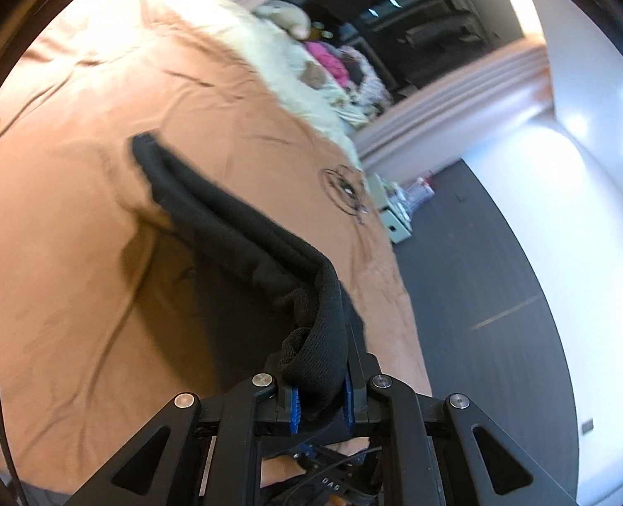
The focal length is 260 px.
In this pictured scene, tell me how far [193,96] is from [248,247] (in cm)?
58.5

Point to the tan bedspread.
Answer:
(90, 234)

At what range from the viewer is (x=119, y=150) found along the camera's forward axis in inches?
11.34

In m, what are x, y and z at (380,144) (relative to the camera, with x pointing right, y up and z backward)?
(0.480, 0.772, -1.636)

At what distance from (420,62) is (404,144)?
81.3 centimetres

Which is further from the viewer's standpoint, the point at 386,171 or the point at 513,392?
the point at 386,171

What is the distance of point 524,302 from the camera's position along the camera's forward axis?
1.138 meters

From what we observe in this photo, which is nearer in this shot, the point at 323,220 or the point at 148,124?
the point at 148,124

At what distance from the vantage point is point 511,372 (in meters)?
1.039

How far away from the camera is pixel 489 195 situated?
1539mm

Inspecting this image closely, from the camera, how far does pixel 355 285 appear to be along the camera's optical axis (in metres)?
0.679

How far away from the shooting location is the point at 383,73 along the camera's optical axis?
188.2cm

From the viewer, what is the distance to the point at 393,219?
5.711ft

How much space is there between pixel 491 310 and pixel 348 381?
1.661 m

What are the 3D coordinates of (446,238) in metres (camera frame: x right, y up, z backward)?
(0.973, 0.110, -1.665)

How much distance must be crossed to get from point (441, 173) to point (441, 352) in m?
1.411

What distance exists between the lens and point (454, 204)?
1706 millimetres
